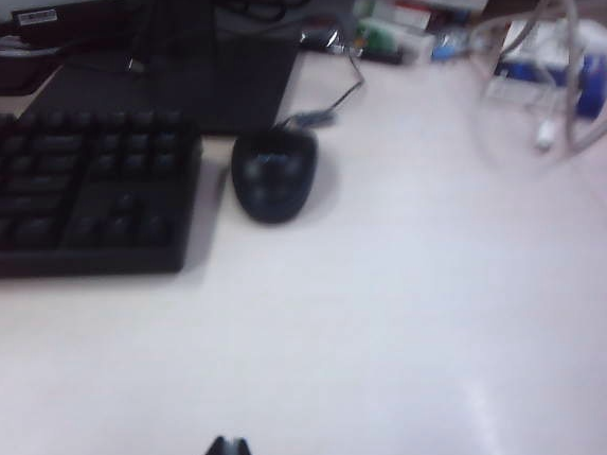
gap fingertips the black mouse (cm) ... 24.8
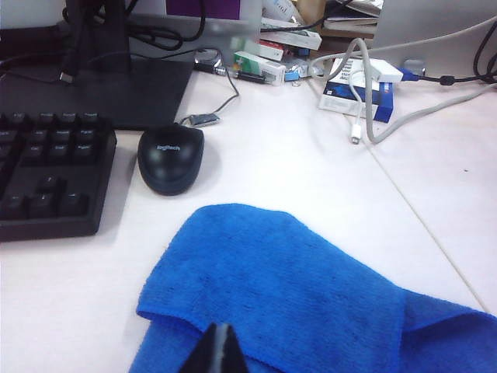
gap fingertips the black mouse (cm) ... 25.0
